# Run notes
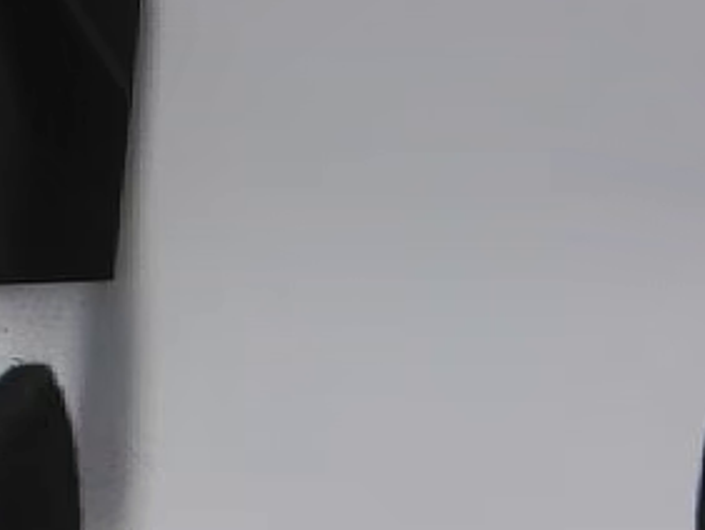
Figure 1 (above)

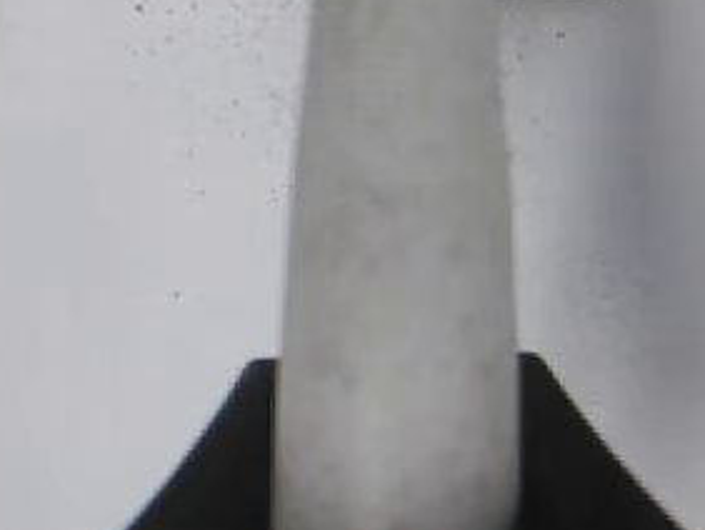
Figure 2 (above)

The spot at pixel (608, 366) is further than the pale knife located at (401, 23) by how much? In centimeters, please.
18.2 cm.
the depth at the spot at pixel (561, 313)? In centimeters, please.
27.5 cm.
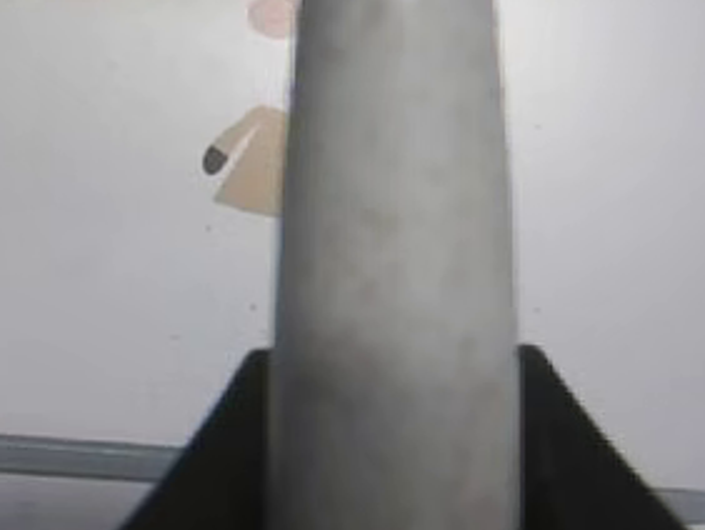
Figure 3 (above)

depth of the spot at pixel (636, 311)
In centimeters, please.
29.2 cm.
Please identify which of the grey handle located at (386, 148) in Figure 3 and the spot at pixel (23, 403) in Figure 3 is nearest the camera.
The grey handle located at (386, 148) in Figure 3.
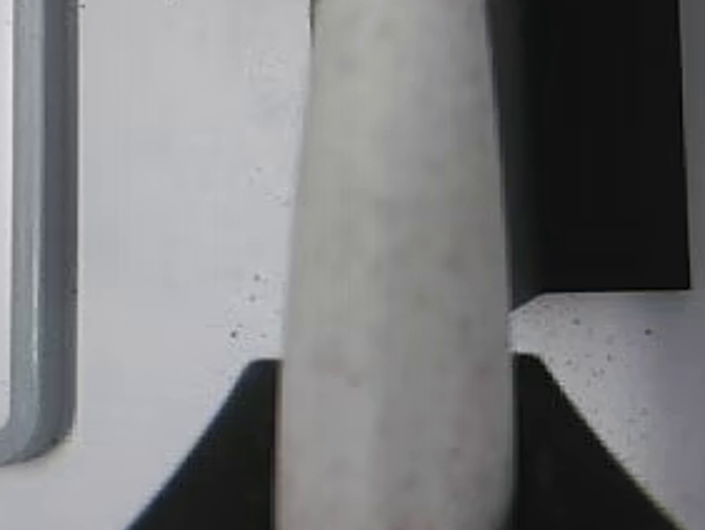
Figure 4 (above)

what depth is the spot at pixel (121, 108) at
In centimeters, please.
27.6 cm.
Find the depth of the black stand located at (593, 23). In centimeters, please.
24.9 cm.
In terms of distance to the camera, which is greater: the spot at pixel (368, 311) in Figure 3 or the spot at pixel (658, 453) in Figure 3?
The spot at pixel (658, 453) in Figure 3.
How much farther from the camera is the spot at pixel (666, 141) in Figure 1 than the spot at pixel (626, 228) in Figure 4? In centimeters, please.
18.1 cm.
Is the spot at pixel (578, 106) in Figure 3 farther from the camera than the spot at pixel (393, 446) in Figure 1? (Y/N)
N.
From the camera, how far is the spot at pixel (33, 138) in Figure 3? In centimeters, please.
27.7 cm.
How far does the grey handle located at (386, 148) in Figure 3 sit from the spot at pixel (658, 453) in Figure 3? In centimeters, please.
21.9 cm.
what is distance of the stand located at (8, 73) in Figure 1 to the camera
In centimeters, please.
38.7 cm.
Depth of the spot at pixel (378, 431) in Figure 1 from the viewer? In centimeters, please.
37.1 cm.
